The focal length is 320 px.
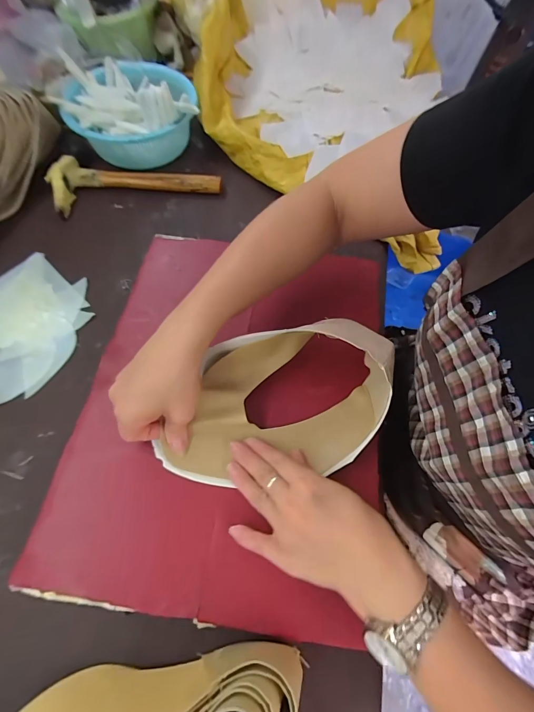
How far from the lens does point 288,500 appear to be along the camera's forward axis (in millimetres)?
257

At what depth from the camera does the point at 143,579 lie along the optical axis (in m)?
0.27

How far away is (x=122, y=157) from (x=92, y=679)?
0.60m

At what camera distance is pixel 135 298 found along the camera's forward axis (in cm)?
39.3

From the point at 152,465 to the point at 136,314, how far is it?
179mm

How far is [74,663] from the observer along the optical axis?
25.2 cm

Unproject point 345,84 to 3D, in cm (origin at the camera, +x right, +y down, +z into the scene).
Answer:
(17.1, -59.4, 70.0)

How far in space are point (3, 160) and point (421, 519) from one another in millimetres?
712

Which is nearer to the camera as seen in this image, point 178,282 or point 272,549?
point 272,549

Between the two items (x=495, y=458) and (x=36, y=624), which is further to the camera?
(x=36, y=624)

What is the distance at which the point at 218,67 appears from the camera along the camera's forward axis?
0.56 metres

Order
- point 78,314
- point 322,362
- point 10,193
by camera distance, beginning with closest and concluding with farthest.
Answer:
point 322,362, point 78,314, point 10,193

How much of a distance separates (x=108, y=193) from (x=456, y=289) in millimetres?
501

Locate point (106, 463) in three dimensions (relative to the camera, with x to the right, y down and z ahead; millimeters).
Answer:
(-154, 103, 306)

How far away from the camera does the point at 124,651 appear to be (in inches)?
10.20

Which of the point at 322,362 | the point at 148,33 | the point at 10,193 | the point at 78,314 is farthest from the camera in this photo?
the point at 148,33

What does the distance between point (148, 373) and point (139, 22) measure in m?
0.69

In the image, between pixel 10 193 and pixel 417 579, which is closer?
pixel 417 579

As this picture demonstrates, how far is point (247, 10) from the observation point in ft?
1.91

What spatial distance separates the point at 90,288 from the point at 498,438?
46.0cm

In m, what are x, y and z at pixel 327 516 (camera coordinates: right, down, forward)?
(0.046, 0.121, 0.242)

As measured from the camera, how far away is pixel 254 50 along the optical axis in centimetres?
59.0

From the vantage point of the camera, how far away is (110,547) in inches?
10.74
